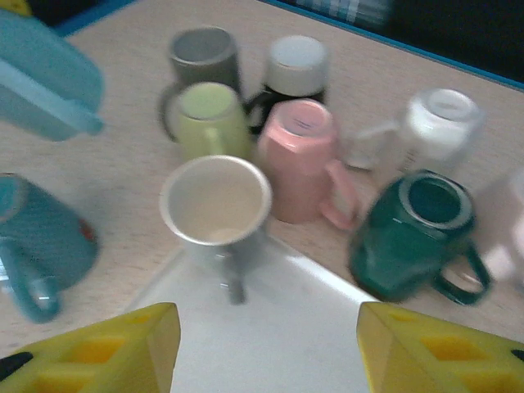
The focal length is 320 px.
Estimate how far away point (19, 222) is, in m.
0.244
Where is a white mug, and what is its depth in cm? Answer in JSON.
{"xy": [215, 198], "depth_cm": 28.1}
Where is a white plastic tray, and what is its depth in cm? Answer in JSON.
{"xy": [288, 341], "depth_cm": 27.9}
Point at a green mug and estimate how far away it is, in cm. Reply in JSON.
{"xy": [417, 227], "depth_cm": 22.0}
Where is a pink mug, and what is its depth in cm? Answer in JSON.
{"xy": [312, 183], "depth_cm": 29.4}
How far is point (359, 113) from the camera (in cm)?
44.4
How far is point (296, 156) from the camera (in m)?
0.271
